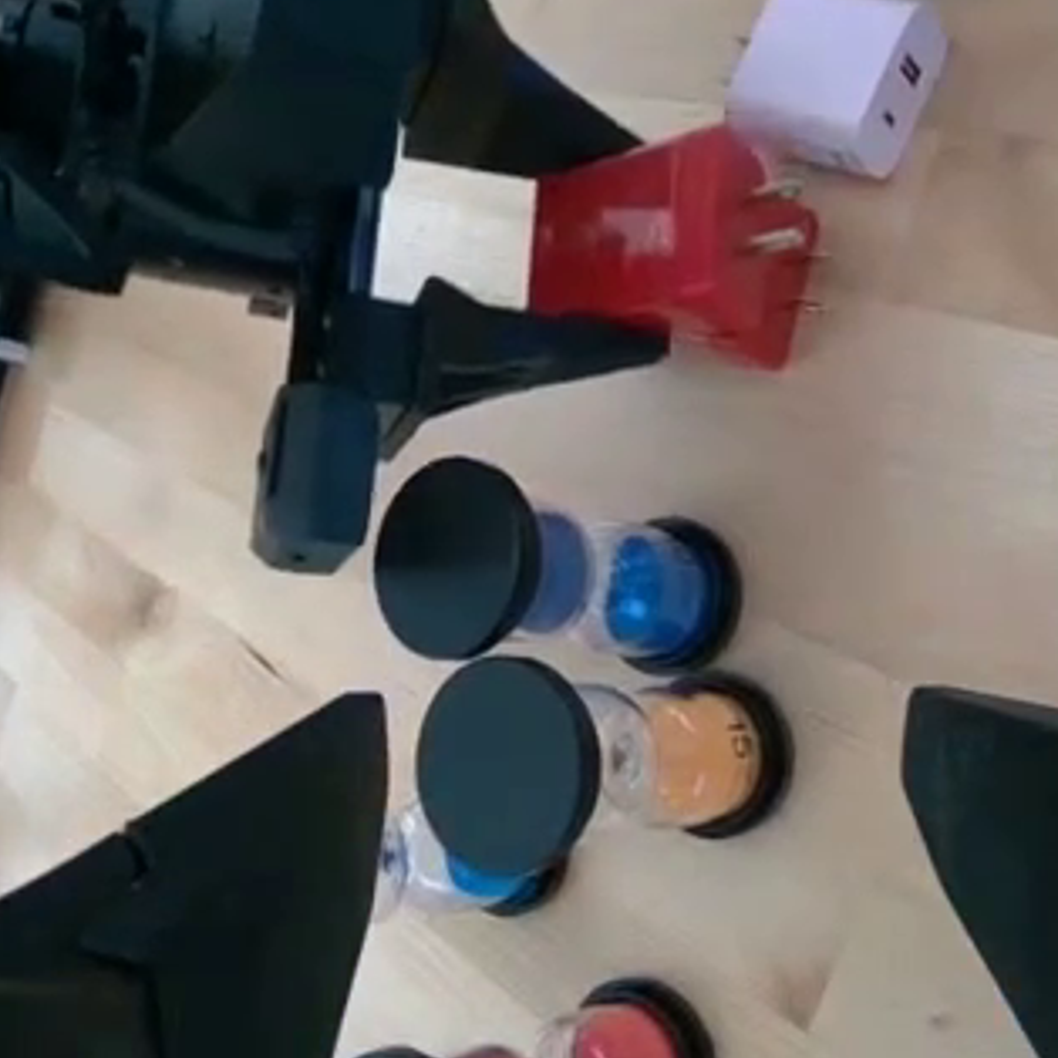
Query: Give me the width of the red block at <672, 224>, please. Report lengths in centimeters.
Result: 4.8 cm
Query: What's the overall length of the red block at <672, 224>, in centimeters?
Result: 7.7 cm
Query: How far off is the red block at <672, 224> from whoever took this picture, in centimeters?
Result: 27.3 cm
